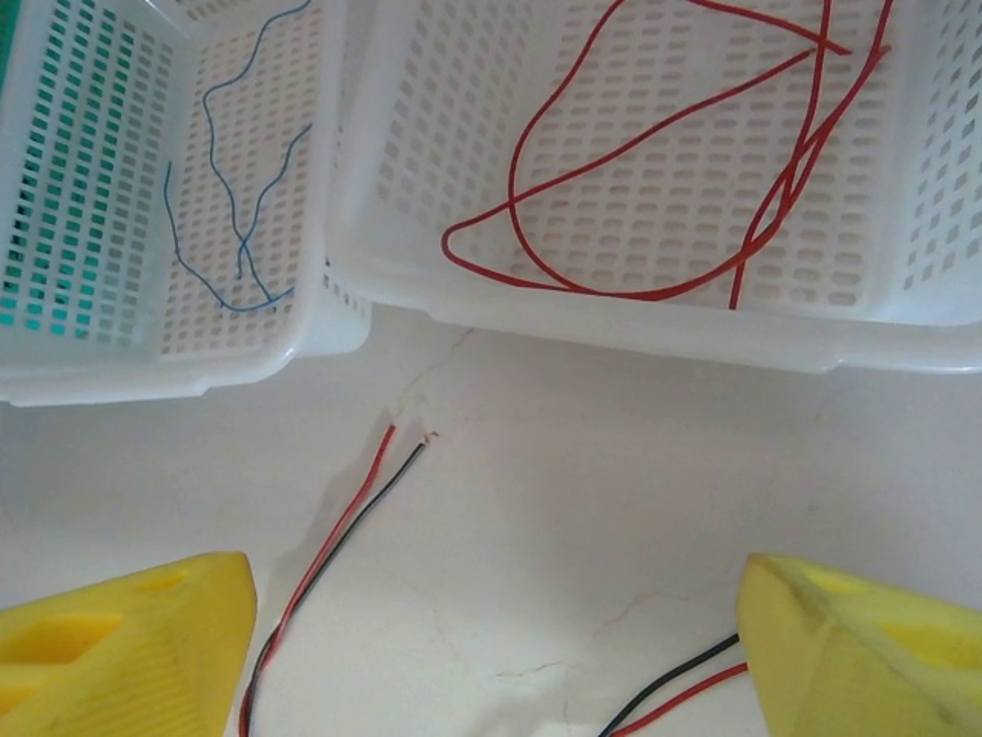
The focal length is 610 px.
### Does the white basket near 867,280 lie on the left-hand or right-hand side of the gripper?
Right

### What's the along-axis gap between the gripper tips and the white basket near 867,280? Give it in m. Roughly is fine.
~0.19 m

